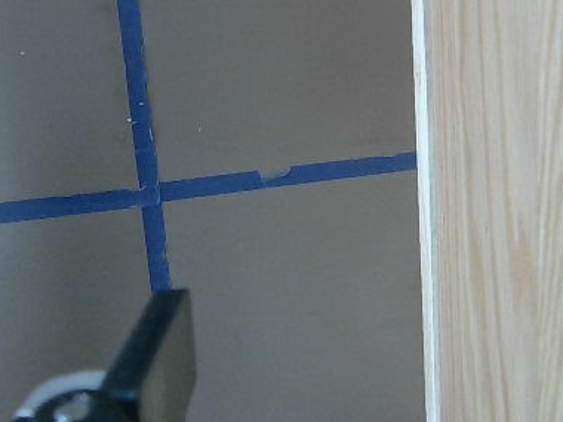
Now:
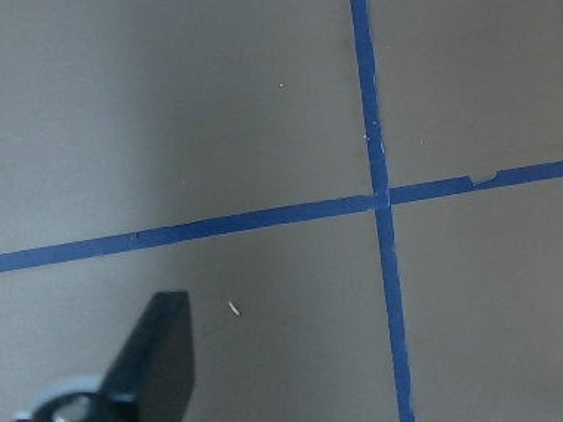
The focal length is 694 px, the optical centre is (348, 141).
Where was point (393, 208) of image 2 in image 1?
[164, 205]
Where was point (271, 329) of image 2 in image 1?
[9, 347]
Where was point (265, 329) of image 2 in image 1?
[2, 347]
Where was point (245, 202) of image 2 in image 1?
out of view
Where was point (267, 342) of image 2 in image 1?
[4, 363]
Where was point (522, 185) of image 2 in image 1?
[320, 184]
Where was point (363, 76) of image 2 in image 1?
[128, 47]
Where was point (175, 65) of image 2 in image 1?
out of view
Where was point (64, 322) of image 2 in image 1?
out of view
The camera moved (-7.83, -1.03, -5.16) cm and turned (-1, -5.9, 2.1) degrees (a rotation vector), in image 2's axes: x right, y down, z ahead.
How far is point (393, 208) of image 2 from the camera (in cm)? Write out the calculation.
Match in image 1: (164, 205)
Lens distortion: small
Without the rotation = (164, 205) rotated by (1, 5.9, -2.1) degrees = (241, 197)
Shift in x = 241 − 393 = -152 px
Pixels from centre = 241 − 348 = -107 px
Depth = (focal length × move right − pixels from centre × move ahead) ÷ shift = (694 × (-7.83) − (-107) × (-5.16)) ÷ (-152) = (-5434.02 − 552.12) ÷ (-152) = -5986.14 ÷ (-152) = 39.4 cm
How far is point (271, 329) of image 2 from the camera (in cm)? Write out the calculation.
Match in image 1: (9, 347)
Lens distortion: small
Without the rotation = (9, 347) rotated by (1, 5.9, -2.1) degrees = (102, 336)
Shift in x = 102 − 271 = -169 px
Pixels from centre = 102 − 348 = -246 px
Depth = (focal length × move right − pixels from centre × move ahead) ÷ shift = (694 × (-7.83) − (-246) × (-5.16)) ÷ (-169) = (-5434.02 − 1269.36) ÷ (-169) = -6703.38 ÷ (-169) = 39.7 cm
